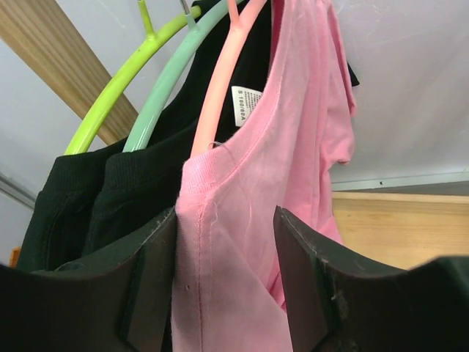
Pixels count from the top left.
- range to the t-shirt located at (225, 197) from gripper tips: 1.3 centimeters
